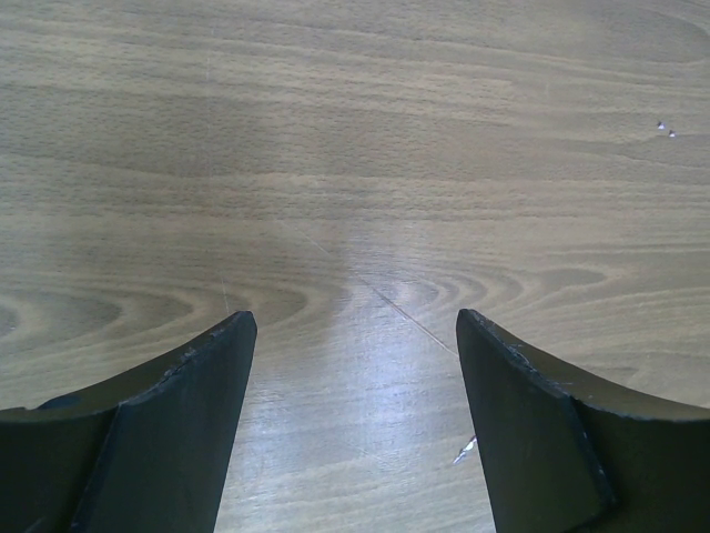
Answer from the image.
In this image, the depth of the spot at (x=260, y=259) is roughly 19.1 centimetres.
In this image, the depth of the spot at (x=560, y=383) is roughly 8.4 centimetres.
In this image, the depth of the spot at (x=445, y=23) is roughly 21.3 centimetres.
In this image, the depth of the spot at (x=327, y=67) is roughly 19.6 centimetres.
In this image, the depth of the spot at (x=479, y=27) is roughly 21.9 centimetres.
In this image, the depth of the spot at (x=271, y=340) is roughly 19.5 centimetres.
